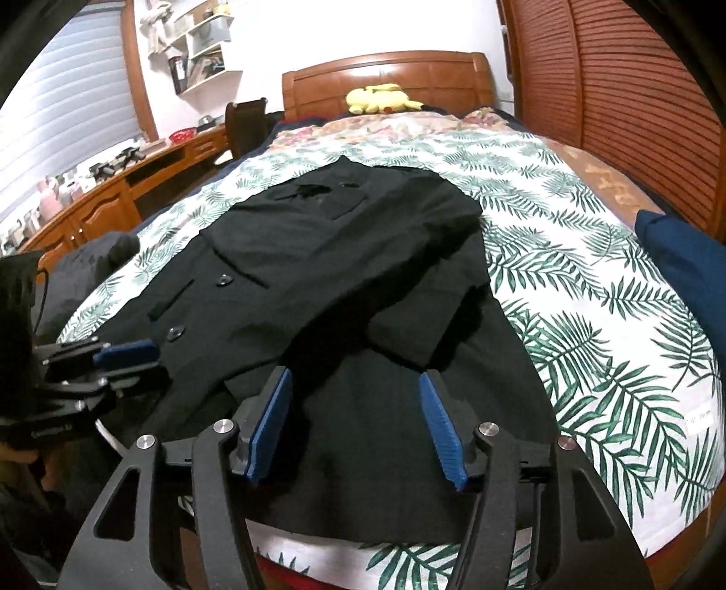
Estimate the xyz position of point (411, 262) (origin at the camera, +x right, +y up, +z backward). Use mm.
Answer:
(50, 35, -243)

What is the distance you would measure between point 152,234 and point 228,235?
0.43 m

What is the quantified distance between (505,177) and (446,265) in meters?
0.38

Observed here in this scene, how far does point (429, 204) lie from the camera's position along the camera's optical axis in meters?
0.35

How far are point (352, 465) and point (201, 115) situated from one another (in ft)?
9.05

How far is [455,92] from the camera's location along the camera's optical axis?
4.500ft

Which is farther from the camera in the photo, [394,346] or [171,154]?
[171,154]

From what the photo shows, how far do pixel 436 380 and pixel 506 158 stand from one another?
66.3 centimetres

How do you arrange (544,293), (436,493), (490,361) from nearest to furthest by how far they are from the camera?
1. (436,493)
2. (490,361)
3. (544,293)

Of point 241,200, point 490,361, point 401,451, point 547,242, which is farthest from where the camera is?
point 241,200

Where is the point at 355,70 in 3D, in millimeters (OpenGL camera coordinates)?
(5, 1582, -1433)

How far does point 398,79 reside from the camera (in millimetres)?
1409

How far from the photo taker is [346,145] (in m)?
1.03

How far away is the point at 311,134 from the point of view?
141.1 centimetres

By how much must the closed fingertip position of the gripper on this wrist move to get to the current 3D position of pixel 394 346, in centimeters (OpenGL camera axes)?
(2.5, 0.7, -5.3)

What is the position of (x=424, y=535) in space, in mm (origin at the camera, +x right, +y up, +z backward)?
(33, -111, -95)

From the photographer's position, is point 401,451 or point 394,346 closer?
point 401,451

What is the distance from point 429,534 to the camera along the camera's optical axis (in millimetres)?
95

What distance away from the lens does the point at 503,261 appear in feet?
0.93

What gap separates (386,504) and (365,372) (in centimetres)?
8.8

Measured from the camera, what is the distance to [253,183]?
72.4 centimetres

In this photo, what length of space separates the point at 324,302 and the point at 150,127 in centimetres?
226.3

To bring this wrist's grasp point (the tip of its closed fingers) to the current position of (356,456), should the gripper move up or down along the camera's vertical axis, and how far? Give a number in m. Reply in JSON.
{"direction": "down", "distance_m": 0.050}

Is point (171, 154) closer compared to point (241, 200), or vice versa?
point (241, 200)

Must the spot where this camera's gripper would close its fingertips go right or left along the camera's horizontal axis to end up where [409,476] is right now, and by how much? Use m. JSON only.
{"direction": "right", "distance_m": 0.027}

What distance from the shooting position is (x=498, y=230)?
1.098 ft

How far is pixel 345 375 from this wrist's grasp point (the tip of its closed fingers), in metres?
0.06
